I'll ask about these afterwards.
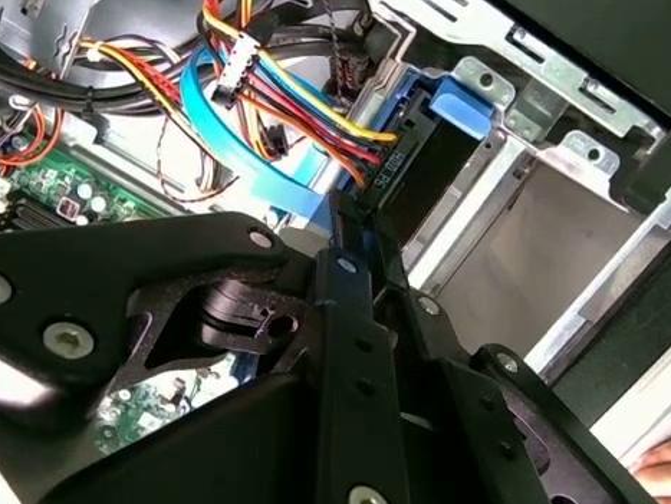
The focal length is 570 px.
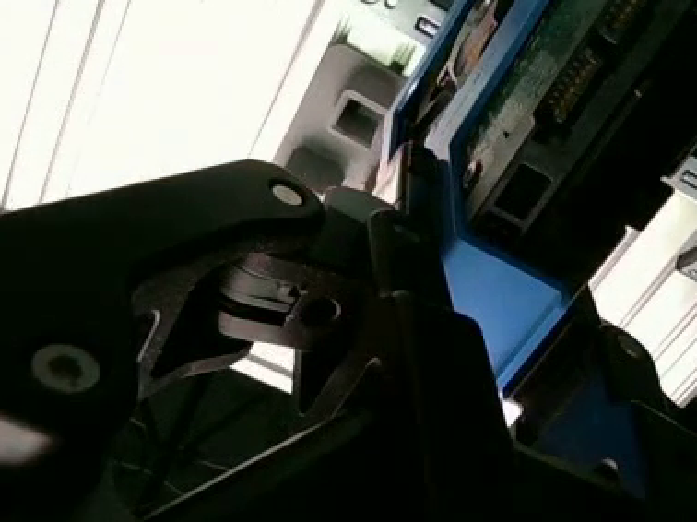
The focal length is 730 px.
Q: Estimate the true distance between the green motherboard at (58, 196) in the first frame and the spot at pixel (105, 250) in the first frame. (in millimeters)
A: Around 255 mm
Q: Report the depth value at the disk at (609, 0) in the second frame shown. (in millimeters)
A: Around 117 mm
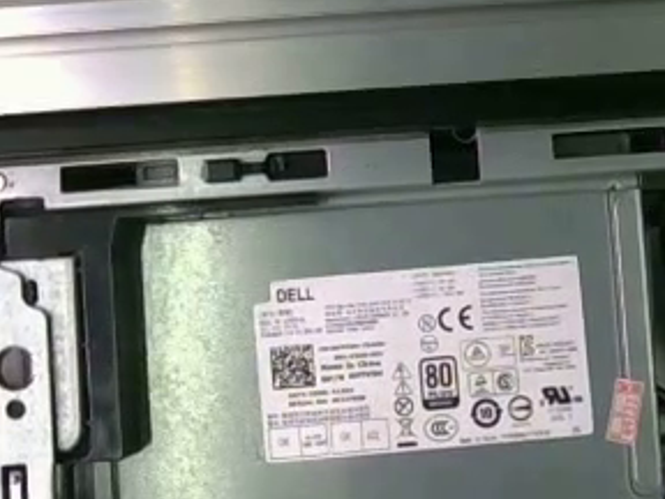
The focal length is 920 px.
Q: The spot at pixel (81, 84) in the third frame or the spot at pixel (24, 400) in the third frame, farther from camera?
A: The spot at pixel (81, 84) in the third frame
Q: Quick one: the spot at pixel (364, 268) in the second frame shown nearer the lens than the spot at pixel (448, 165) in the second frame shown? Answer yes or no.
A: Yes
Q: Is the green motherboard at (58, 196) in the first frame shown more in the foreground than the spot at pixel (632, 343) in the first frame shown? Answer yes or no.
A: No
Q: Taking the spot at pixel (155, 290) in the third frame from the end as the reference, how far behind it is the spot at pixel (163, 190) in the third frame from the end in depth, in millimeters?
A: Around 230 mm
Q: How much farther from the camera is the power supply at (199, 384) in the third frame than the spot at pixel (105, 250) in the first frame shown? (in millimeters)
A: 131 mm
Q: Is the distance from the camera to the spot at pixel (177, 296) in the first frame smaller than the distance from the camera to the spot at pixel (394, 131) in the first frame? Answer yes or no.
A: Yes
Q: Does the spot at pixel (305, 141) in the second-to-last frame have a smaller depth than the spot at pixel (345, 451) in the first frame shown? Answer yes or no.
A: No
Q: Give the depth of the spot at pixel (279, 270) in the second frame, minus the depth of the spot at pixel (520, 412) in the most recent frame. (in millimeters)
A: -104 mm
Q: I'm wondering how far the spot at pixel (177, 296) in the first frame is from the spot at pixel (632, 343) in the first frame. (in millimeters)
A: Around 127 mm
